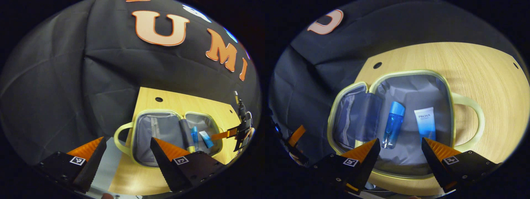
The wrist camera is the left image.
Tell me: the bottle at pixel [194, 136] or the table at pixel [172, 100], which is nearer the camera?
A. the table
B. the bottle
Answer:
B. the bottle
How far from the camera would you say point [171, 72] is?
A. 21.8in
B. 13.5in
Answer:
A. 21.8in
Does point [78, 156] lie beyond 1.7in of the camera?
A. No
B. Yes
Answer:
B. Yes
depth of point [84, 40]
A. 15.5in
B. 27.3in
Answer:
A. 15.5in
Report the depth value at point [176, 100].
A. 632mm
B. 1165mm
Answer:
A. 632mm
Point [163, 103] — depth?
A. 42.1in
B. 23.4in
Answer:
B. 23.4in
